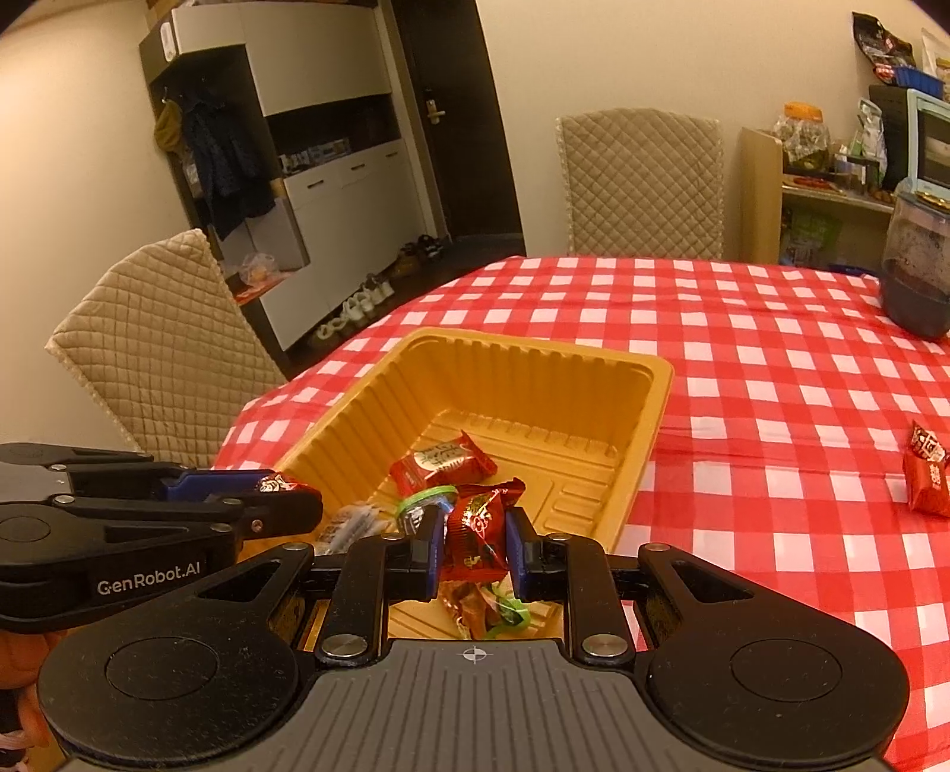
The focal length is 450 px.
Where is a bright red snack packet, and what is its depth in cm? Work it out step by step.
Position in the image: (456, 462)
Endpoints: (396, 486), (483, 452)
Span in pixels = sqrt((483 - 396)**2 + (486 - 452)**2) = 93 px
Physical span ~ 6.6 cm
Depth = focal length * physical span / span in pixels = 450 * 6.6 / 93 = 31.9 cm
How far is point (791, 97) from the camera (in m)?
0.77
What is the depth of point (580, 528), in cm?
26.8
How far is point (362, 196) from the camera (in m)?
2.44
